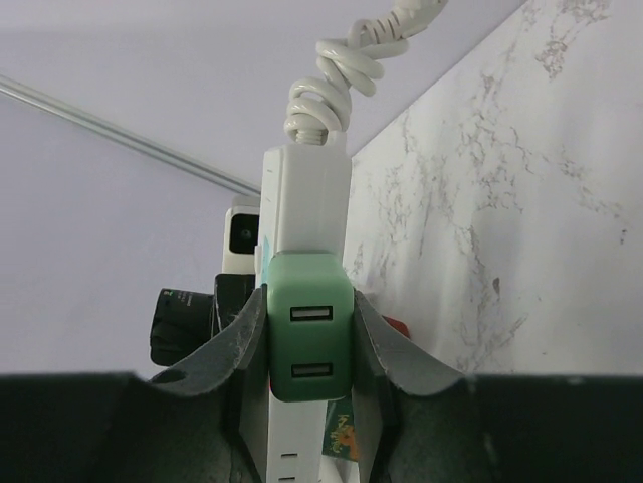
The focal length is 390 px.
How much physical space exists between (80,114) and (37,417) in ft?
3.45

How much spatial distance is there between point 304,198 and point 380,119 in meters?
0.53

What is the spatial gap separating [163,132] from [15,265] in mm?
409

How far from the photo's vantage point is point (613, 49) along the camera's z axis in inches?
11.13

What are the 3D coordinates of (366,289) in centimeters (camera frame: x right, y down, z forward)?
(5.9, 6.0, 50.4)

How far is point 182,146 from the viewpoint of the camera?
909 mm

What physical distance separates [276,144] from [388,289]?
0.46 metres

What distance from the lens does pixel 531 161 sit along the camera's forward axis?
31.7 cm

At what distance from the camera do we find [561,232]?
0.874 ft

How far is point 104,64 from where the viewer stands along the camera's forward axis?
699 millimetres

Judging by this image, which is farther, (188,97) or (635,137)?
(188,97)

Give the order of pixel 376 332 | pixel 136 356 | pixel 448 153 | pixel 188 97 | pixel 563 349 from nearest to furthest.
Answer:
pixel 376 332, pixel 563 349, pixel 448 153, pixel 188 97, pixel 136 356

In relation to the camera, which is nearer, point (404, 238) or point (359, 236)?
point (404, 238)

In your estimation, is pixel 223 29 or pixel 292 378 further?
pixel 223 29

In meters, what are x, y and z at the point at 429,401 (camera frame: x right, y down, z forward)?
(0.013, 0.018, 0.045)

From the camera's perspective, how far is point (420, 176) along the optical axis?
48.1cm

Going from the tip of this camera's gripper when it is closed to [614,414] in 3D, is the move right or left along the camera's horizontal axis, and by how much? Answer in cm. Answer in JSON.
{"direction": "right", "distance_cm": 2.6}

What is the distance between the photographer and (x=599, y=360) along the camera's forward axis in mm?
213

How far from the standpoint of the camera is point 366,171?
0.67m

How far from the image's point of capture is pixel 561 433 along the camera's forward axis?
0.03 meters

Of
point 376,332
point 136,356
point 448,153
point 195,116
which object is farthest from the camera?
point 136,356

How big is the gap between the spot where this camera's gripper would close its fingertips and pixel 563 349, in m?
0.18

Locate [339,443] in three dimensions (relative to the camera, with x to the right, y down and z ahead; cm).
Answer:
(1.7, 18.0, 35.0)

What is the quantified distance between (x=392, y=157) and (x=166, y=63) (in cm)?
40.7

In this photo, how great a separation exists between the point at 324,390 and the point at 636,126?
0.860 feet

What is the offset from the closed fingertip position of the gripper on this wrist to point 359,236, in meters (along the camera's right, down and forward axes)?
(0.061, -0.029, 0.439)

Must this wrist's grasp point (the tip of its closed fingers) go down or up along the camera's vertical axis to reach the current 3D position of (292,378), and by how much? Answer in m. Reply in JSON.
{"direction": "down", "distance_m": 0.020}
